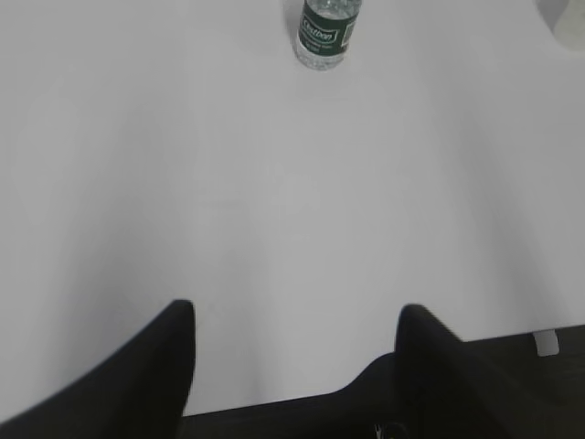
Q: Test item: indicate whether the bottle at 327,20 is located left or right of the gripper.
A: Right.
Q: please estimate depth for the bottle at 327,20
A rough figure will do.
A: 17 in.
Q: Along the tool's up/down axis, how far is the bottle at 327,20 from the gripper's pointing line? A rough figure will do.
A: Up by 3 in.
